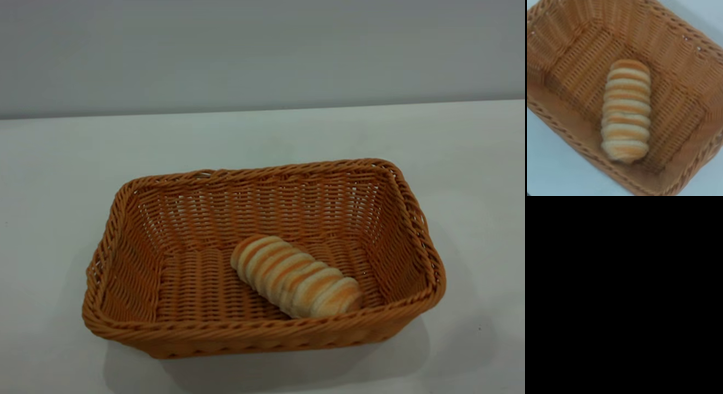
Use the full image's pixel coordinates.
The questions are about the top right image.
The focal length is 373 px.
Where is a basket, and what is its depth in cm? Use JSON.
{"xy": [686, 77], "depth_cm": 51.0}
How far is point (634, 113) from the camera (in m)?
0.47
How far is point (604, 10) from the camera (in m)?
0.53
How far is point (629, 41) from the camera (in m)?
0.54
